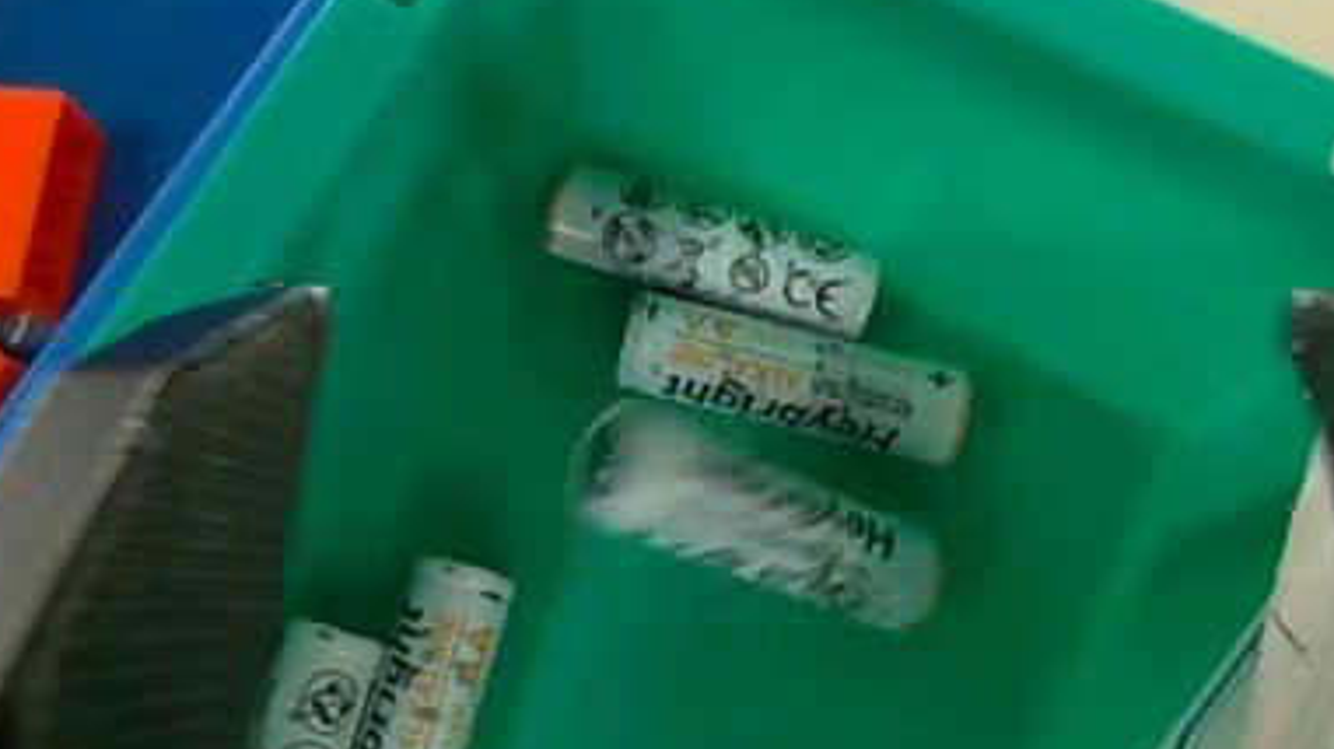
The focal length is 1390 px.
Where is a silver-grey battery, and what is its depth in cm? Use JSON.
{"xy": [663, 484], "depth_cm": 20.5}
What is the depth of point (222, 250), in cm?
14.1
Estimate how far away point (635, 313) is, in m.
0.21
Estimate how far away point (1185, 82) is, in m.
0.14
